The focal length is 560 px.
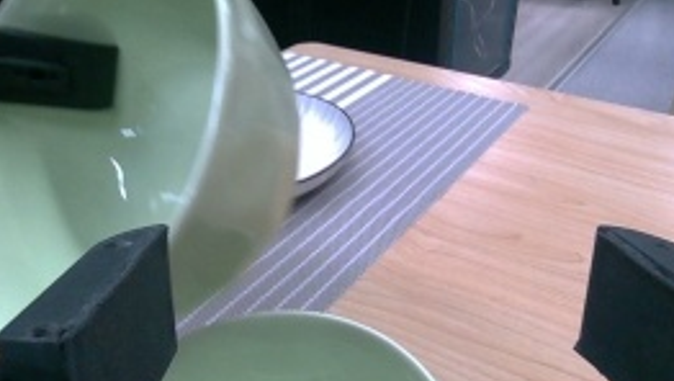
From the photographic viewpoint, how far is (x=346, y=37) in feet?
5.466

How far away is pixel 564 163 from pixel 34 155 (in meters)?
0.388

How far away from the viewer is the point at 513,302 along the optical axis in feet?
1.068

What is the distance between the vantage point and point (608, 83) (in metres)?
2.173

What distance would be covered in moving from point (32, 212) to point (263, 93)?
0.107 meters

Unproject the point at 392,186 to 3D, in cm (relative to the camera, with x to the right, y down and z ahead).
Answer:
(4.3, -0.3, 43.4)

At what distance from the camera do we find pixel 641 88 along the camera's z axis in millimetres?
2130

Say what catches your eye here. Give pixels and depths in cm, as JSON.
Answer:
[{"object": "lifted bowl", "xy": [137, 109], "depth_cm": 20.6}]

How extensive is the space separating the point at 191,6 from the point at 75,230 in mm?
88

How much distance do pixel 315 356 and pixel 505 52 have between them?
2053 mm

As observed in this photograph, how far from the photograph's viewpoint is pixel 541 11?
2.966 m

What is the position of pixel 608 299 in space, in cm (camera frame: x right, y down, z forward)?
(4.2, 1.7, 8.5)

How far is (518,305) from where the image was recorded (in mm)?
324

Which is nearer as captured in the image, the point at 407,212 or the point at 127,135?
the point at 127,135

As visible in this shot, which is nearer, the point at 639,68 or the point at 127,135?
the point at 127,135

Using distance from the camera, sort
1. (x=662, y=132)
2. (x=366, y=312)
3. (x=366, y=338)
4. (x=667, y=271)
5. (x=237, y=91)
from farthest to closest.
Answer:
(x=662, y=132)
(x=366, y=312)
(x=366, y=338)
(x=237, y=91)
(x=667, y=271)

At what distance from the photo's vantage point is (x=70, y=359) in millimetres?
60

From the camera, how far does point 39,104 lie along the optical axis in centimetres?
18.5
